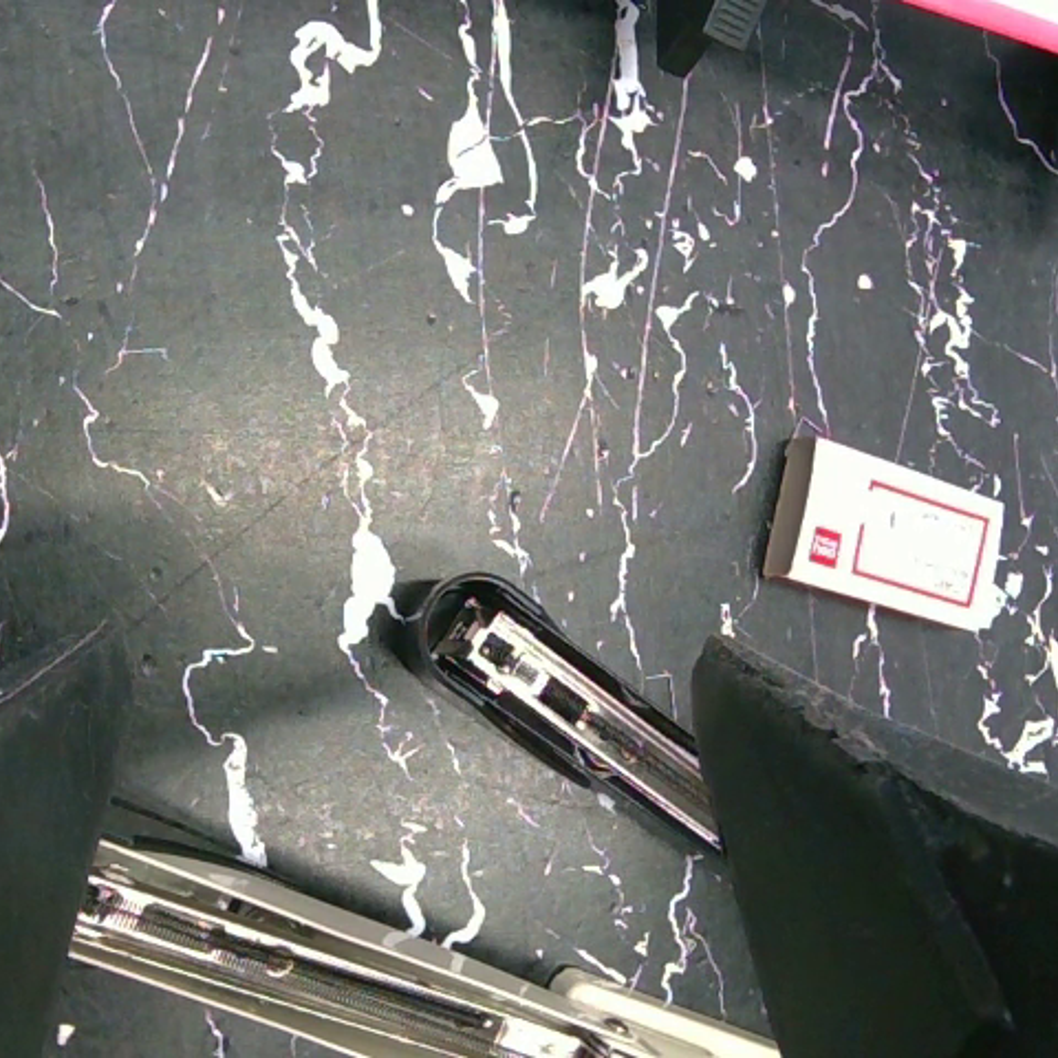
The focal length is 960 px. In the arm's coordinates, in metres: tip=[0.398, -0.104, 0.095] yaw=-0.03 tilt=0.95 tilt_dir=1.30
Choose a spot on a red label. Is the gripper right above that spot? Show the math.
Red label: pixel (823, 556)
Where the gripper would land: (304, 624)
Offset right in the picture ≈ 0.138 m
Offset up in the picture ≈ 0.017 m
Picture right, in the arm's axes = (cos(yaw), sin(yaw)) = (cos(-0.03), sin(-0.03)) = (1.000, -0.030)
Picture up, in the arm's axes = (-sin(yaw), cos(yaw)) = (0.030, 1.000)
Move = offset right · picture right + offset up · picture up = 0.138 · (1.000, -0.030) + 0.017 · (0.030, 1.000) = (0.139, 0.013) m
New position = tip + move = (0.398, -0.104) + (0.139, 0.013) = (0.537, -0.091) m
Distance to move = √(0.139² + 0.013²) = 0.140 m
Lined up (within 0.02 m)? 0.140 ≥ 0.02, so no
